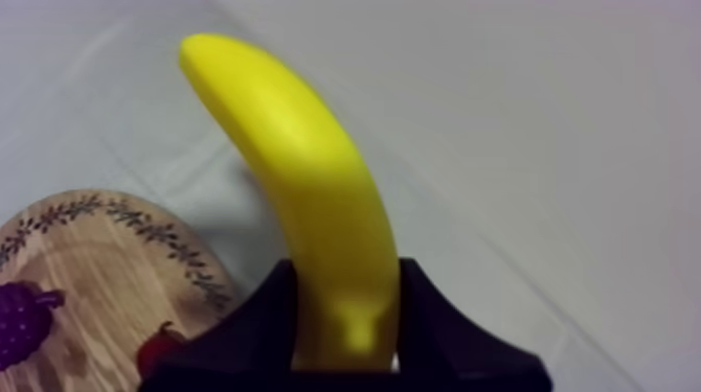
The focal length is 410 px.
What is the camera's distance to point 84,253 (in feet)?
1.013

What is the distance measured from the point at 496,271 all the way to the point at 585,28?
0.275 meters

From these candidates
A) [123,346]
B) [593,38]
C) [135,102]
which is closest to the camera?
[593,38]

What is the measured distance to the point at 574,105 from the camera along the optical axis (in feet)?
0.936

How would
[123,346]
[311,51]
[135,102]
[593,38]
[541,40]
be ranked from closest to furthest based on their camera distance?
[593,38], [541,40], [123,346], [135,102], [311,51]

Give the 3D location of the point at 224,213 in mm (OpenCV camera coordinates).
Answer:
(-116, 16, 363)

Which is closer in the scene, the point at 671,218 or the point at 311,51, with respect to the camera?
the point at 671,218

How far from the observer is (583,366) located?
420mm

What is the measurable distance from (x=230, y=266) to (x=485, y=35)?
0.292 metres

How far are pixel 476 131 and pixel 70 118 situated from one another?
0.405 meters

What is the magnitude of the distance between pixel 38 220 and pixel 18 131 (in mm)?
108

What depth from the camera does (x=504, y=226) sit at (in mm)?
415

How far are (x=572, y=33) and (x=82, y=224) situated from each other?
0.438 m

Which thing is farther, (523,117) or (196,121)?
(196,121)

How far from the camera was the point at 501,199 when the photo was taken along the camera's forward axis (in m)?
0.393

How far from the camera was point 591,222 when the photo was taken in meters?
0.345

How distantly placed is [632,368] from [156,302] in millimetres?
588

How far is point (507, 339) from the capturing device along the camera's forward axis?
0.401 meters

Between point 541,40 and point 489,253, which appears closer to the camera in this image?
point 541,40

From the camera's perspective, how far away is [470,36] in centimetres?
30.2

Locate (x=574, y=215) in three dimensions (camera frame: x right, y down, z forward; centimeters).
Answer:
(21.8, 1.9, 35.4)

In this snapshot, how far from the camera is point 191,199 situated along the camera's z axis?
1.175 ft

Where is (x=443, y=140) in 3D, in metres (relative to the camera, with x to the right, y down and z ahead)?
(0.090, -0.054, 0.390)
